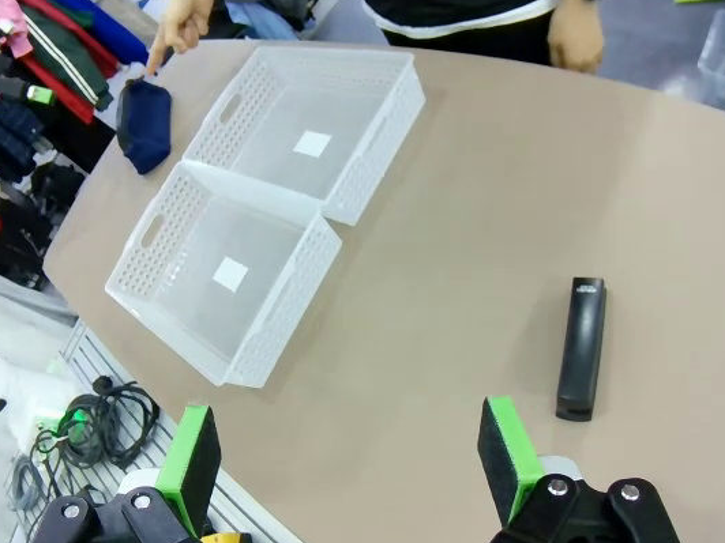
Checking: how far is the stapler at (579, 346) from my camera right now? roughly 37.1 centimetres
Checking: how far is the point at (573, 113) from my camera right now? roughly 49.6 centimetres
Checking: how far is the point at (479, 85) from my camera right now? roughly 57.0 centimetres
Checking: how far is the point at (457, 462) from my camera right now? roughly 41.6 centimetres
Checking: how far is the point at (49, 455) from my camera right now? roughly 78.6 centimetres
